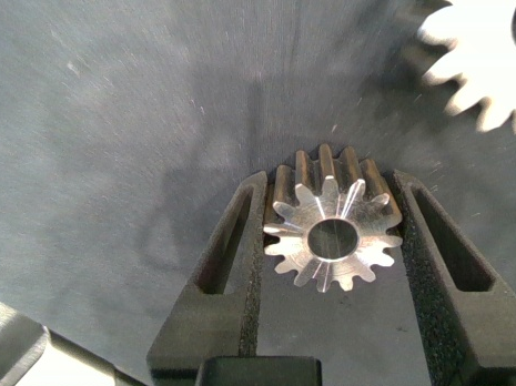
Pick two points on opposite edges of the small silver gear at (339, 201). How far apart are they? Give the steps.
True size ~ 4.7 cm
Endpoints: (319, 291), (352, 148)
Size in the image = sqrt((352 - 319)**2 + (291 - 148)**2) = 147 px
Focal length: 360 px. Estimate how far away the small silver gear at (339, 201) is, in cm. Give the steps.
Depth = focal length * true size / size in the image = 360 * 4.7 / 147 = 11.5 cm
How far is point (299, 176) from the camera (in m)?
0.104
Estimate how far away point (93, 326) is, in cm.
16.4
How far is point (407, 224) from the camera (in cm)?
10.2
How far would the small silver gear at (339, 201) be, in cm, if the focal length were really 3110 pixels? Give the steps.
Depth = focal length * true size / size in the image = 3110 * 4.7 / 147 = 99.4 cm
